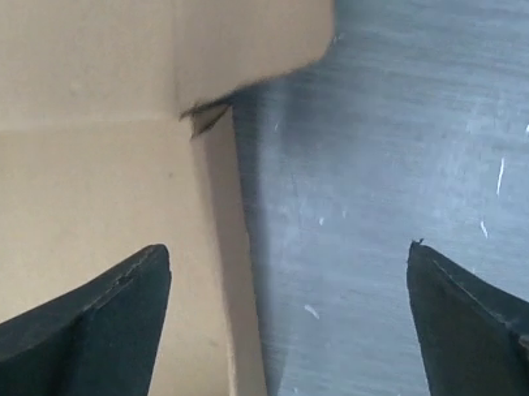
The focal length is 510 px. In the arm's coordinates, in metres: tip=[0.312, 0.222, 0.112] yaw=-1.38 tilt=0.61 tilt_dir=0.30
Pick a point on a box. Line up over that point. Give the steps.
Box: pixel (73, 16)
Where the gripper would land: (302, 173)
Error right in the picture ≈ -0.076 m
Error up in the picture ≈ 0.069 m
Picture right, in the arm's axes = (cos(yaw), sin(yaw)) = (cos(-1.38), sin(-1.38)) = (0.190, -0.982)
Picture up, in the arm's axes = (-sin(yaw), cos(yaw)) = (0.982, 0.190)
Move = error right × picture right + error up × picture up = -0.076 × (0.190, -0.982) + 0.069 × (0.982, 0.190) = (0.053, 0.088) m
Target = tip + move = (0.312, 0.222) + (0.053, 0.088) = (0.365, 0.310) m
Length of the move = √(0.053² + 0.088²) = 0.103 m
Lined up before moving (within 0.02 m)? 0.103 ≥ 0.02, so no
